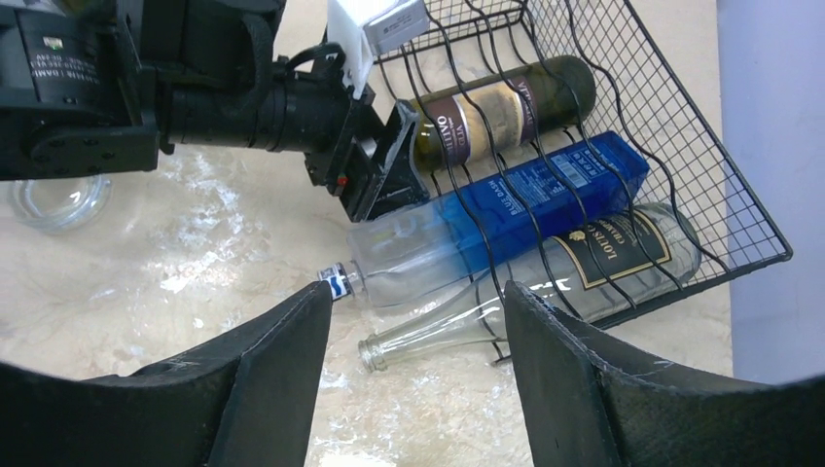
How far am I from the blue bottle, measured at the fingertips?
The fingertips are 21.2 cm from the blue bottle.
